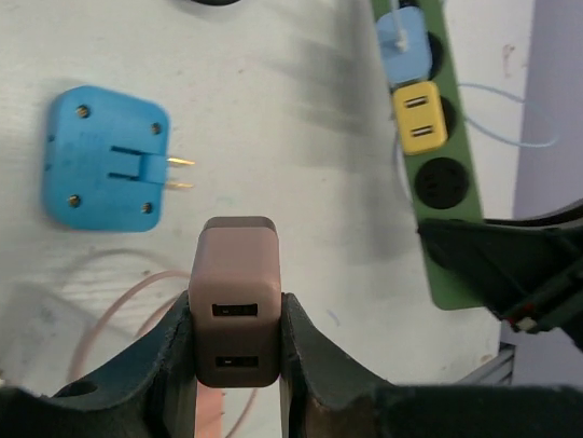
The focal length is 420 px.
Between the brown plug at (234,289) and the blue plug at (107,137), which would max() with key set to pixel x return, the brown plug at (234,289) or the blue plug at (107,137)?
the brown plug
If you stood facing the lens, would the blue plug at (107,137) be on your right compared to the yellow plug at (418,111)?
yes
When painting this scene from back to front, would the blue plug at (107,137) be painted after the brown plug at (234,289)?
no
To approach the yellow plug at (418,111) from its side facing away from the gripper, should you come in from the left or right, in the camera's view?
right
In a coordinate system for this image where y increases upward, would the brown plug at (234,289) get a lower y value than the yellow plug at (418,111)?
yes
